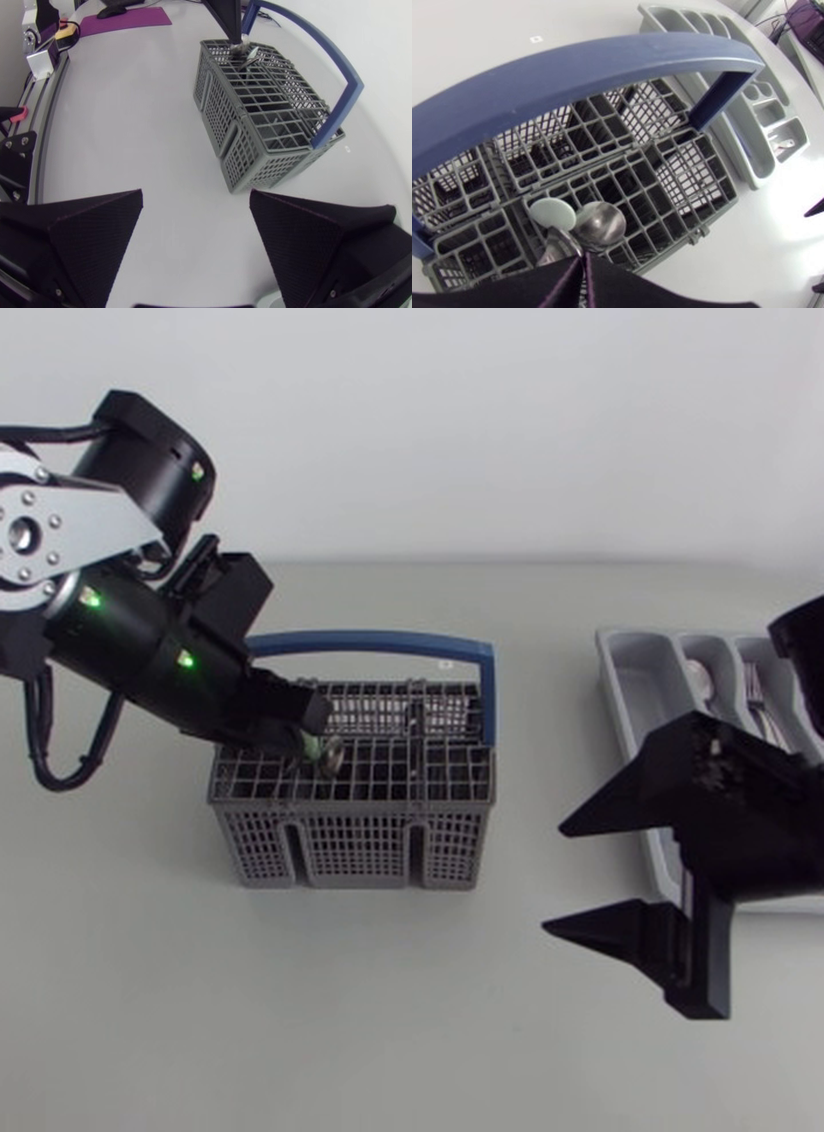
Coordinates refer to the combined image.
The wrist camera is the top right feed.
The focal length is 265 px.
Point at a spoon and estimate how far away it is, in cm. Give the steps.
Position in the image: (599, 222)
Edges: (587, 205), (611, 245)
Size in the image = sqrt((611 - 587)^2 + (245 - 205)^2) = 47 px
Real size: about 2.5 cm
Depth = focal length * real size / size in the image = 265 * 2.5 / 47 = 14.1 cm
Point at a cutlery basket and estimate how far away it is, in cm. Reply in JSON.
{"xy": [546, 82], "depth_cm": 6.2}
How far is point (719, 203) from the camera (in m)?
0.189
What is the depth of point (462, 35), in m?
0.327
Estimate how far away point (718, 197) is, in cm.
19.2
